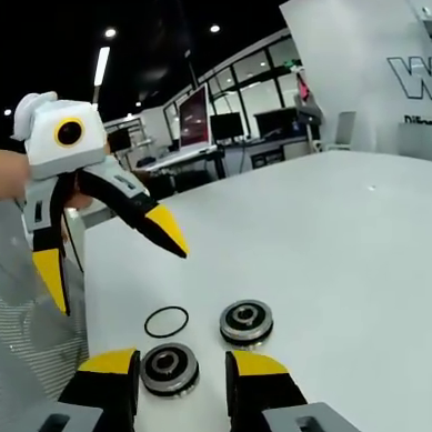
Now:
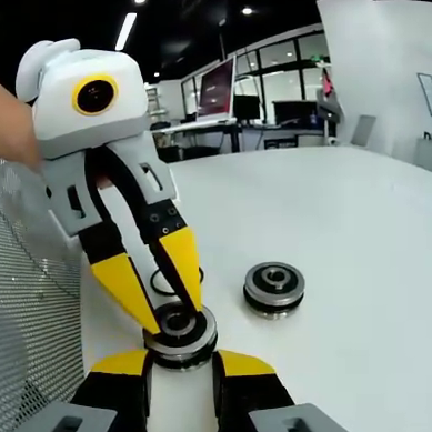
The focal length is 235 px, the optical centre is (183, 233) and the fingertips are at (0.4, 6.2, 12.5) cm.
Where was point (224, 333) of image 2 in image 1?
[205, 367]
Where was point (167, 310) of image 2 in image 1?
[156, 352]
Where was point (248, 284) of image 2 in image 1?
[222, 326]
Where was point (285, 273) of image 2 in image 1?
[254, 310]
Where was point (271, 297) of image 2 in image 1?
[244, 333]
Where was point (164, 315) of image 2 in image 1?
[154, 357]
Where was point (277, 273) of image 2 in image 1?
[246, 311]
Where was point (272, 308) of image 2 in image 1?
[246, 341]
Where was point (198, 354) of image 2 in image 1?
[181, 386]
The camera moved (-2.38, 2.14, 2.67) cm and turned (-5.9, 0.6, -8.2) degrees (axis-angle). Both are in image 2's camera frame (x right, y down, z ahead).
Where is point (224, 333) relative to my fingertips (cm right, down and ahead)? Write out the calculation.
In image 1: (205, 367)
Lens distortion: too large to triangulate
Depth by eye ≈ 13.5 cm
Right of the camera ≈ 2.6 cm
Down from the camera ≈ 6.2 cm
Offset = (right, down, depth) − fingertips = (2.6, 6.2, 13.5) − (0.4, 6.2, 12.5) = (2.2, 0.0, 1.0) cm
Would closing now pinch that exact spot? maybe
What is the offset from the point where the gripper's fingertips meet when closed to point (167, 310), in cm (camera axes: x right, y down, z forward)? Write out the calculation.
In image 1: (156, 352)
Lens distortion: too large to triangulate
Depth by eye ≈ 13.5 cm
Right of the camera ≈ -1.0 cm
Down from the camera ≈ 4.6 cm
Offset = (right, down, depth) − fingertips = (-1.0, 4.6, 13.5) − (0.4, 6.2, 12.5) = (-1.4, -1.6, 1.0) cm
Would closing now pinch that exact spot? maybe
